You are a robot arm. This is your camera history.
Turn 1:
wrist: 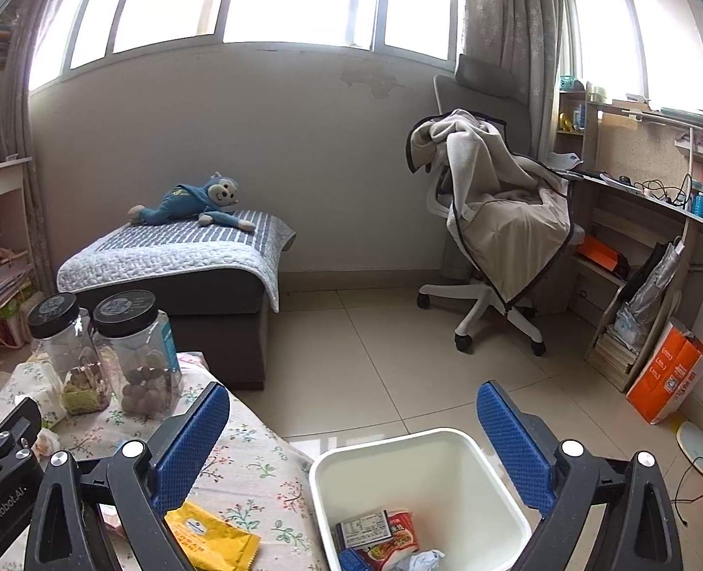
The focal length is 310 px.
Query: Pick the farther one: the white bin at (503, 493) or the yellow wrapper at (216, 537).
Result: The white bin
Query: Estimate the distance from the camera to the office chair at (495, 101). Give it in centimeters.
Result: 107.1 cm
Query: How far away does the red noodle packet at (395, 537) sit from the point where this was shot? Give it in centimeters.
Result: 37.6 cm
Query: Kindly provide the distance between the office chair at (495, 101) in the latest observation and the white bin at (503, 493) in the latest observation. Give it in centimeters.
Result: 141.5 cm
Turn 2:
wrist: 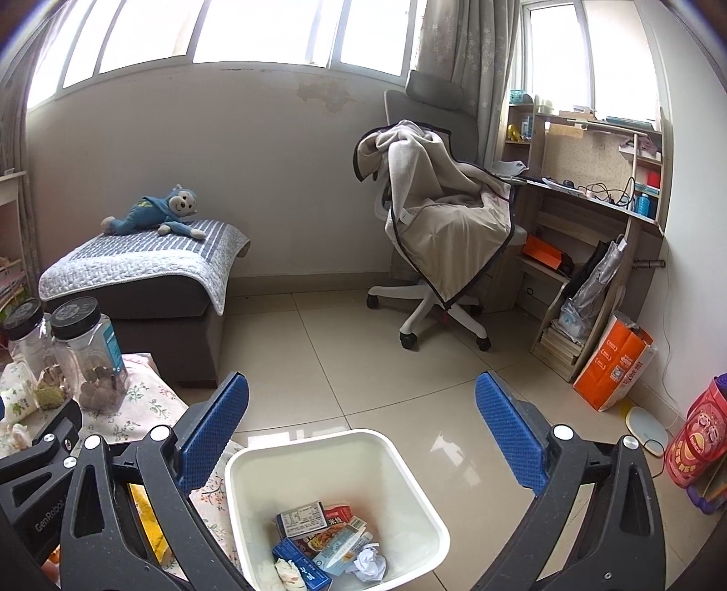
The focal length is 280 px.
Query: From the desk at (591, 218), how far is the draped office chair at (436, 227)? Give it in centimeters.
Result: 93.0 cm
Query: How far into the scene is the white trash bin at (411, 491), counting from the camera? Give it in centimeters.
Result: 28.0 cm
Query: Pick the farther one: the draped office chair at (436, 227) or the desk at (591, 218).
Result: The desk
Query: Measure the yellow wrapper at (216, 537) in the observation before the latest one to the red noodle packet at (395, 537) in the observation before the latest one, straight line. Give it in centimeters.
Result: 31.7 cm
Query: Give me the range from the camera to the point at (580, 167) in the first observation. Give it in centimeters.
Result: 112.8 cm
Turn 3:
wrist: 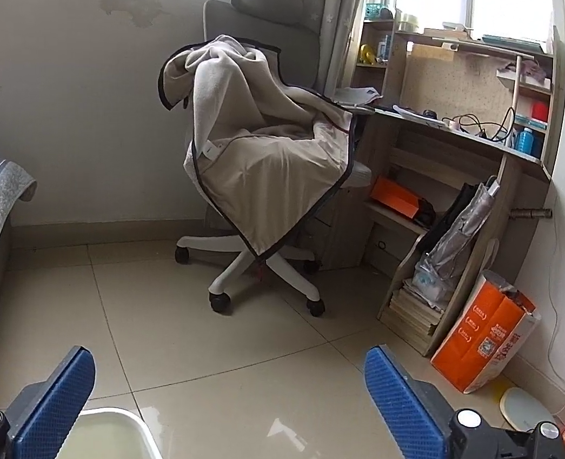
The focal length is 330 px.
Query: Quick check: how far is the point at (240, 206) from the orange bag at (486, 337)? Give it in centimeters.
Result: 79.9 cm
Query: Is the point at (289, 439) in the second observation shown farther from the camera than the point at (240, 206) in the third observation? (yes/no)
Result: No
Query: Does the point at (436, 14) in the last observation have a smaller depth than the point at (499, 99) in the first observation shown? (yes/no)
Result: No
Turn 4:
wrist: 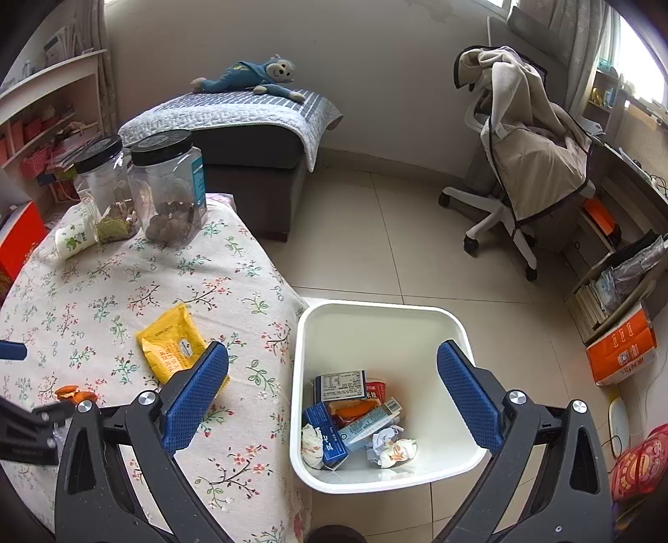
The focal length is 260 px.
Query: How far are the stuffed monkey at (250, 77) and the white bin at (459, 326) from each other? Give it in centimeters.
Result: 91.8 cm
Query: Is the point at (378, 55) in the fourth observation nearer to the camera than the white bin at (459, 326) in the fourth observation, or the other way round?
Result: The white bin at (459, 326) in the fourth observation
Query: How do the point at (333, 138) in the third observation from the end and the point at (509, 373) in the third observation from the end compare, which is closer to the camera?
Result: The point at (509, 373) in the third observation from the end
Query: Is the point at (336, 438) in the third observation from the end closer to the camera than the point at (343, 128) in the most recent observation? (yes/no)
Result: Yes
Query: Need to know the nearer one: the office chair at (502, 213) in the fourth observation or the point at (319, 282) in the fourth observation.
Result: The point at (319, 282) in the fourth observation
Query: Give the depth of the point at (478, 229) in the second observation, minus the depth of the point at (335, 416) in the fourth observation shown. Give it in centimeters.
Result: 36.0 cm
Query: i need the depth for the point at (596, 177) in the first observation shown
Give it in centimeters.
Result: 85.4 cm
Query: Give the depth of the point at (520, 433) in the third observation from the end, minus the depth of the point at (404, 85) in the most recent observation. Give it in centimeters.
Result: -81.3 cm
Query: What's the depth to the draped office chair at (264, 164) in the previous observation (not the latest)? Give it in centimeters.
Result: 78.0 cm
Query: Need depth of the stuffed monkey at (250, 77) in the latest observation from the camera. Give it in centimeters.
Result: 64.4 cm
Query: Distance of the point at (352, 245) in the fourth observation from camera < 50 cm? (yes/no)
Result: No
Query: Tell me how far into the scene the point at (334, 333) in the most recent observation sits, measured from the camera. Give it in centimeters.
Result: 35.5 cm
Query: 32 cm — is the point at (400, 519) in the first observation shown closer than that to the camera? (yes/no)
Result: No
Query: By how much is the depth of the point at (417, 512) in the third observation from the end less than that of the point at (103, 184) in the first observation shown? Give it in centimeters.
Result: 62.8 cm
